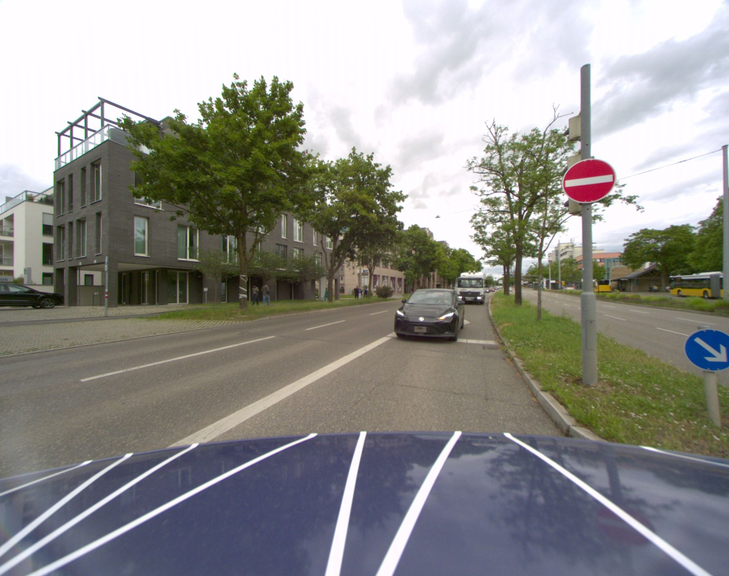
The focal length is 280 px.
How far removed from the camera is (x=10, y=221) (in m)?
29.3

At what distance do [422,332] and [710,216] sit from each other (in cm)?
5556

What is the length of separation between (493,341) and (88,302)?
101 ft

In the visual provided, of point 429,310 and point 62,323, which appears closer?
point 429,310

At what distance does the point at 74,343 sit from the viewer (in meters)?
7.71

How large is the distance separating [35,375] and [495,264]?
163 feet

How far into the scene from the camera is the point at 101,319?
1352cm

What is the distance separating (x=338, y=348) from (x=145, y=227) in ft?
63.5

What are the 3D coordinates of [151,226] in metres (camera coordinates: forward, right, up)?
(19.33, -14.68, 4.20)

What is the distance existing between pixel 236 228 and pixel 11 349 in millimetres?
7538

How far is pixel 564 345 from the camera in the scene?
7.31 metres

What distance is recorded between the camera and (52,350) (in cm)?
689

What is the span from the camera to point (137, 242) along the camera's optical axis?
18.9 meters

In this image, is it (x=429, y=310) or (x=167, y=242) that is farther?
(x=167, y=242)

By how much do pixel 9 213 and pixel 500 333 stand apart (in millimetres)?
45883

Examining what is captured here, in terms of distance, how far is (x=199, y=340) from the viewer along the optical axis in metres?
8.56

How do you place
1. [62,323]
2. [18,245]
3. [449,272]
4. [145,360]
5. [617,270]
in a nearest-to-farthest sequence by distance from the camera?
1. [145,360]
2. [62,323]
3. [18,245]
4. [449,272]
5. [617,270]

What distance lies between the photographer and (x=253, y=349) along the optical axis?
7.36 m

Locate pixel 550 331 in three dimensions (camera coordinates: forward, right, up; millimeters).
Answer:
(8981, 5985, -1411)

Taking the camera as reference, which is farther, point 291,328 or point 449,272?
point 449,272

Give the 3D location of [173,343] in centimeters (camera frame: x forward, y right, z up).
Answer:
(800, -547, -159)

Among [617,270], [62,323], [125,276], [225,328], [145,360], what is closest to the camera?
[145,360]

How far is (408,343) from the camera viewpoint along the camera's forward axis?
8.86 m
